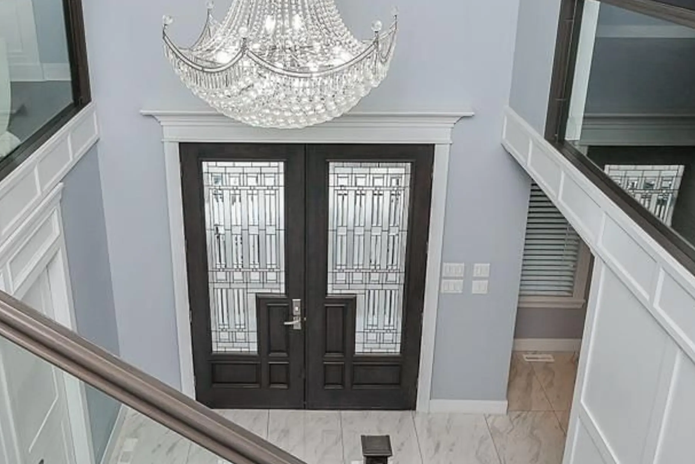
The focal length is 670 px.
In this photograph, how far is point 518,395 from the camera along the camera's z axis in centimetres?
572

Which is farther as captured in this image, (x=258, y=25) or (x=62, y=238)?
(x=62, y=238)

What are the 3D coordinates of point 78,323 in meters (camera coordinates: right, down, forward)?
(-1.73, 0.57, 4.25)

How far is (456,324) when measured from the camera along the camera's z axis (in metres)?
5.20

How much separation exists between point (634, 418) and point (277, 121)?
2.05 meters

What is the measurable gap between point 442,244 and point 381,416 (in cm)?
148

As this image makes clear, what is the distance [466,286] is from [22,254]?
3.08 meters

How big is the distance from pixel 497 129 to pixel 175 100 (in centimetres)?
217

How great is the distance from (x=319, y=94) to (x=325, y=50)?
8.3 inches

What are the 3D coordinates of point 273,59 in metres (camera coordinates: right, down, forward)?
(-0.30, -0.69, 2.60)

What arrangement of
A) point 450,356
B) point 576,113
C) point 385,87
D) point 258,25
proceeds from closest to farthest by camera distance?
point 258,25, point 576,113, point 385,87, point 450,356

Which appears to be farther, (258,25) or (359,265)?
(359,265)

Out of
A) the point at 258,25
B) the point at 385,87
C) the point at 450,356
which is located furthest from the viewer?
the point at 450,356

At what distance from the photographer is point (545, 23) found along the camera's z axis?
3.81 meters

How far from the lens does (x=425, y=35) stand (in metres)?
4.28

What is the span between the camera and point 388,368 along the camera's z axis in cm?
533

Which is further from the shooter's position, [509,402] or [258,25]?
[509,402]

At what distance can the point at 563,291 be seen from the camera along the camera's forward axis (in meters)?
6.16

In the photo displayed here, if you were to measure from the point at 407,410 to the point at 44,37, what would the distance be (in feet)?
12.4

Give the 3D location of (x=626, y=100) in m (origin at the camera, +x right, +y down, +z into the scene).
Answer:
(1.29, -0.62, 3.18)

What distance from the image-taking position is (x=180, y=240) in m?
4.82

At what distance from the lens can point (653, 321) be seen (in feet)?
9.45

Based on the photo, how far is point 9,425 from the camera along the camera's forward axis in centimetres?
328
